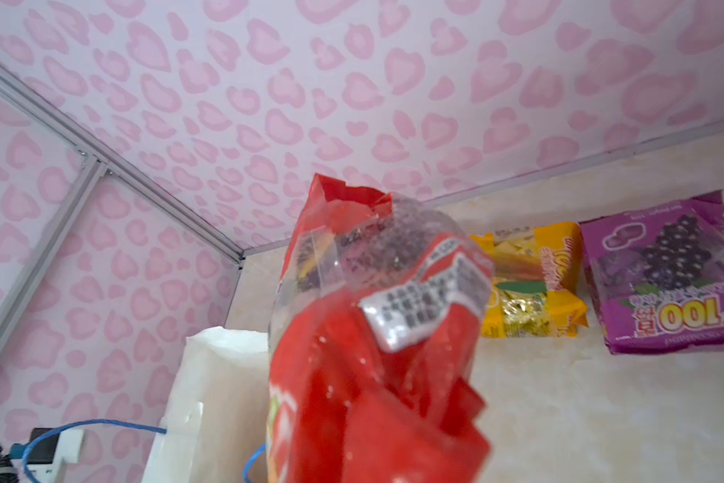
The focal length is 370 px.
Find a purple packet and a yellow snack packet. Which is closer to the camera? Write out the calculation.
Purple packet: at (681, 286), depth ≈ 35.9 cm
Yellow snack packet: at (535, 306), depth ≈ 43.0 cm
Depths: 35.9 < 43.0
Answer: purple packet
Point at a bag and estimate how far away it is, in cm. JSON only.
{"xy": [367, 313], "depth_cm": 7.0}
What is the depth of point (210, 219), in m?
0.957
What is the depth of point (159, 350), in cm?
87.5
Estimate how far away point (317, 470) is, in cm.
6.3
